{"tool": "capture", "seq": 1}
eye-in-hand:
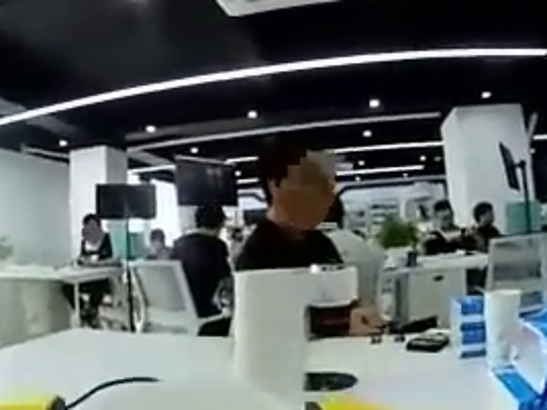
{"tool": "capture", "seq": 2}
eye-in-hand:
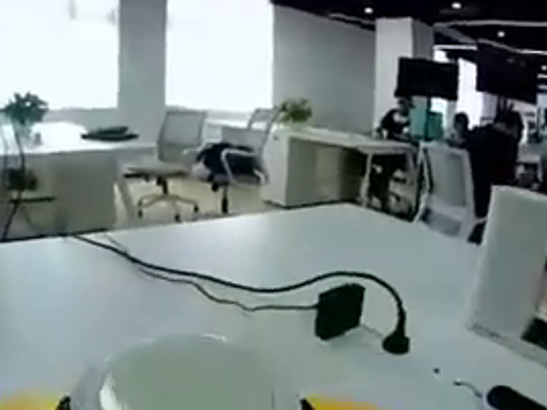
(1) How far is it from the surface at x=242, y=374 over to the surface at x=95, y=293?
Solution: 57 cm.
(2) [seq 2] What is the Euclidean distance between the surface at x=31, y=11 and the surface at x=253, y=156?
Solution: 317 cm.
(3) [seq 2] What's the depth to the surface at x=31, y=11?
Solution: 394 cm.
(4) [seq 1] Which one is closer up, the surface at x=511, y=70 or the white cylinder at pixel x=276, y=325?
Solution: The white cylinder at pixel x=276, y=325.
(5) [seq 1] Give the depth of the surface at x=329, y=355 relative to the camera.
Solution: 89 cm.
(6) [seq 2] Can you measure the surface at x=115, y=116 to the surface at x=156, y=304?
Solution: 471 cm.
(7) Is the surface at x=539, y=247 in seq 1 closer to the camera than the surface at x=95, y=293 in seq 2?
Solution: No.
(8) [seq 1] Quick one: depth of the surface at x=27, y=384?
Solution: 64 cm.
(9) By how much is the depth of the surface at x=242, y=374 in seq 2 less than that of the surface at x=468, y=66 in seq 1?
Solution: 458 cm.
